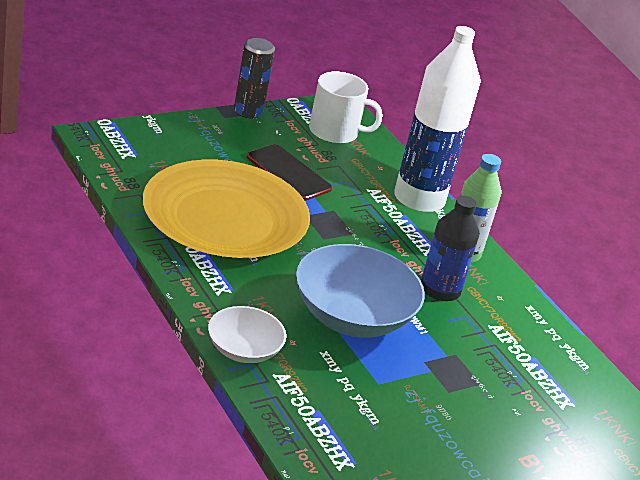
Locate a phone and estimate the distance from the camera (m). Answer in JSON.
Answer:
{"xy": [290, 171], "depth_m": 2.207}

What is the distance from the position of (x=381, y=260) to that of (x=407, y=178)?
0.24 meters

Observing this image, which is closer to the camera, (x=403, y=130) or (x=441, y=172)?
(x=441, y=172)

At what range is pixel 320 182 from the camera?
2.20 m

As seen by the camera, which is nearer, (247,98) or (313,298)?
(313,298)

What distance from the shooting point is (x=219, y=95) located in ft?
13.82

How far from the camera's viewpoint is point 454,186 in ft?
13.22

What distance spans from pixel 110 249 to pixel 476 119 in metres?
1.46

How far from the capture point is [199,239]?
2014mm

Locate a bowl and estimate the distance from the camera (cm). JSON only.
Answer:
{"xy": [246, 334], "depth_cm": 185.7}

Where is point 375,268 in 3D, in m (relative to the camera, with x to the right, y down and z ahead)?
(0.082, 0.042, 1.983)

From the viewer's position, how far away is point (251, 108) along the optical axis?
232.0 centimetres

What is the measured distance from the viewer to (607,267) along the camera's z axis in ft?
12.56

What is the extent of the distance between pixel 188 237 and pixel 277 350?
0.963 ft

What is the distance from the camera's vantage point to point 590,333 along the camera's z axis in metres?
3.56

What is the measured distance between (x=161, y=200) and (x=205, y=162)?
126mm

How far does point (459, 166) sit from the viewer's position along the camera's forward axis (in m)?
4.13

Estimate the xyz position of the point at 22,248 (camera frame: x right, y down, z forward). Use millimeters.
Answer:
(-758, 22, 3408)

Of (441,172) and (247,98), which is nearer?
(441,172)
